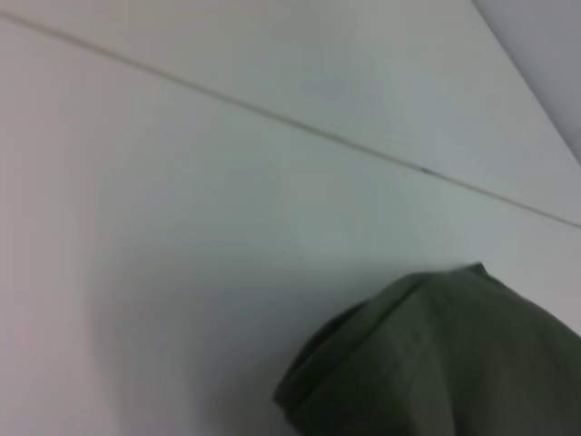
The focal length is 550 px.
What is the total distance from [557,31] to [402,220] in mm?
632

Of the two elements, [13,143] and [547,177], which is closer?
[13,143]

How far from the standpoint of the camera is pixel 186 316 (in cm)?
20.7

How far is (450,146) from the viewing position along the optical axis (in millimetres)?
488

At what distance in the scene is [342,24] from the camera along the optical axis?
484mm

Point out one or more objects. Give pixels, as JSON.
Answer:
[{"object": "shirt", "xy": [454, 363]}]

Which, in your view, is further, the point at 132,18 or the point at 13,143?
the point at 132,18

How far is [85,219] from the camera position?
0.202m

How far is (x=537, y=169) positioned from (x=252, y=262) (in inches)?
19.28

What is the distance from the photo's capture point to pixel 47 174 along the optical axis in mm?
202

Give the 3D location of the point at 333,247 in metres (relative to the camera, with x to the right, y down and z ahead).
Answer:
(0.026, 0.014, 0.291)

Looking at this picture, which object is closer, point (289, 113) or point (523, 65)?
point (289, 113)

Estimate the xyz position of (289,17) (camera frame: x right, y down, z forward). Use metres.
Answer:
(0.004, -0.153, 0.418)

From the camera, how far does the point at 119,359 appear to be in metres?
0.181

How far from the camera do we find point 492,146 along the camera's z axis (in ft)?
1.860

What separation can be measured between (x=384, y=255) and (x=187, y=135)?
0.431 feet

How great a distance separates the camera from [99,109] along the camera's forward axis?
23.8cm

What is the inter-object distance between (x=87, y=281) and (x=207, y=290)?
0.048m
